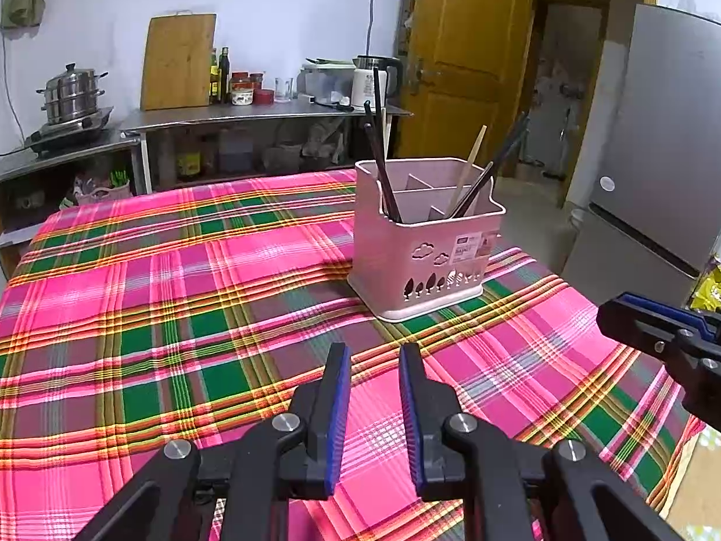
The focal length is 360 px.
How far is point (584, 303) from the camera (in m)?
0.43
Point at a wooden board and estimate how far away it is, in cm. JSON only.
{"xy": [177, 60], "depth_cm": 120.5}
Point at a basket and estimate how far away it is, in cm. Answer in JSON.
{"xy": [422, 265], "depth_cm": 35.0}
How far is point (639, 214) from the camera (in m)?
0.94
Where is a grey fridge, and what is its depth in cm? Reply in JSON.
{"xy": [655, 210], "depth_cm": 88.8}
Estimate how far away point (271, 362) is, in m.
0.30
